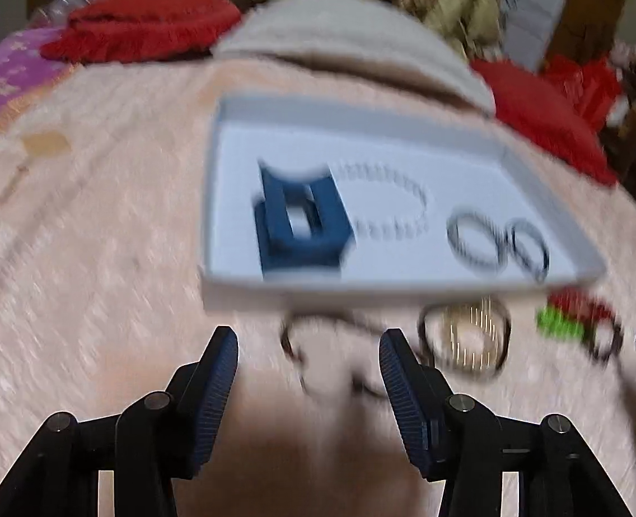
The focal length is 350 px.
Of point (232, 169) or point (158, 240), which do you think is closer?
point (158, 240)

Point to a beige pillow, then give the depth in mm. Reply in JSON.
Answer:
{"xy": [351, 29], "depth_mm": 417}

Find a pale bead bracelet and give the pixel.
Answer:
(390,203)

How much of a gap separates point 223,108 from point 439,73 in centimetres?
33.5

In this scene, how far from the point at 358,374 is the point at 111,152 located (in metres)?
0.231

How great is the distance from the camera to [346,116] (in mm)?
315

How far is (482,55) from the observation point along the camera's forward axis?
92.1cm

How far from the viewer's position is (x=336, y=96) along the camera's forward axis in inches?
15.71

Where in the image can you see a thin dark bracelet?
(306,337)

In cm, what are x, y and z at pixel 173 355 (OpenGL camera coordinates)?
(-6.8, -4.6, -14.9)

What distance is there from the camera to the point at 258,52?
1.350ft

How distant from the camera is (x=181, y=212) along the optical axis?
0.211 meters

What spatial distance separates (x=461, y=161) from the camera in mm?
354

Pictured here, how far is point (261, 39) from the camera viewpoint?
0.409 meters

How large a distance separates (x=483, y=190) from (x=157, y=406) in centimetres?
34.2

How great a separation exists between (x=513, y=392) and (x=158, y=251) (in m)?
0.227

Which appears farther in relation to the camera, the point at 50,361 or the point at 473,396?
the point at 473,396

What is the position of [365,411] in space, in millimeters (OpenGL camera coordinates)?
(23, -73, -151)

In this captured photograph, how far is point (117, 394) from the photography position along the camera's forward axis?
0.128 metres

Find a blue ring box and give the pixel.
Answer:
(300, 225)

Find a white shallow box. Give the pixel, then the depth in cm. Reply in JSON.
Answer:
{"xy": [368, 124], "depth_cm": 32.3}

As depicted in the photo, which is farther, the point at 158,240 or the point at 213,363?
the point at 158,240
